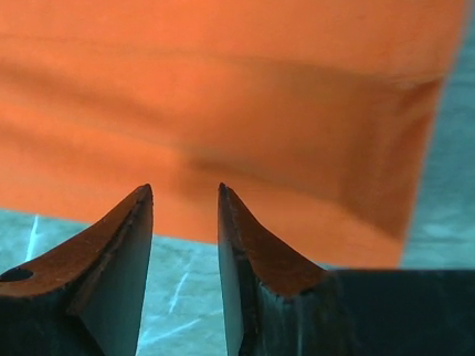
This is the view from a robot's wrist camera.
The fingertips would draw level with the orange cloth at pixel [55, 46] after a forward move of 42 millimetres.
To be in line with the orange cloth at pixel [55, 46], the fingertips should slide 45 millimetres to the left.
